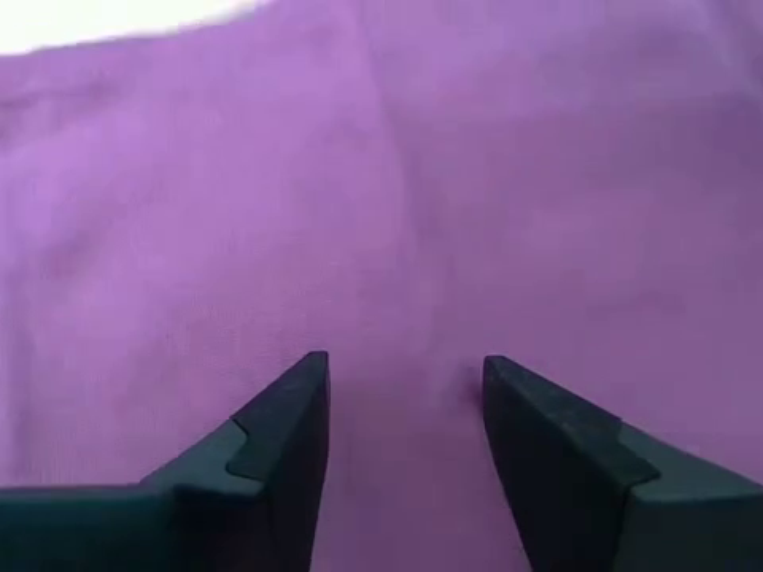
Compute the distance between the fingertips and the flat towel at x=402, y=343. 12 millimeters
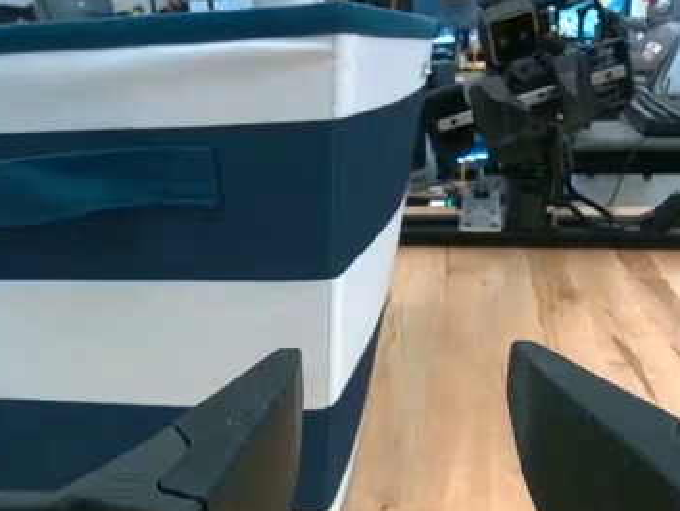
Compute the distance between the fingertips and the flat navy strap handle at x=48, y=177. 196 millimeters
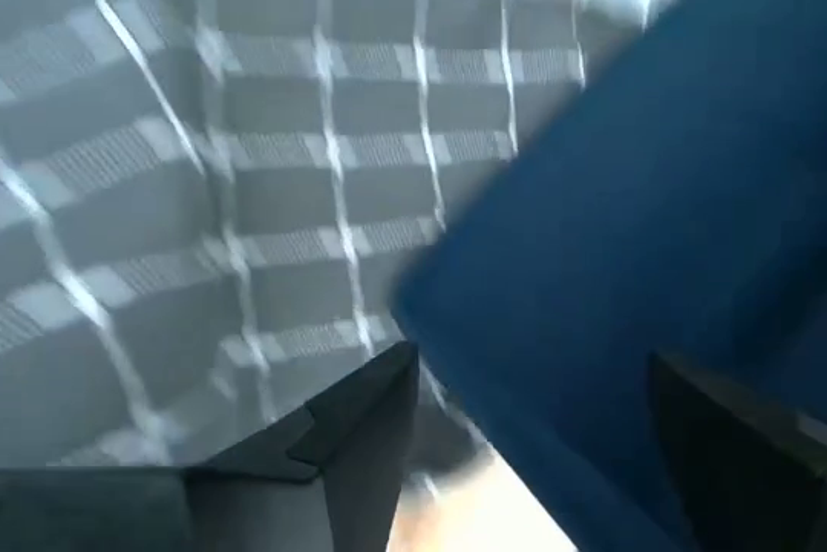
Compute the distance between the fingertips and the towel at x=228, y=201. 127 millimeters
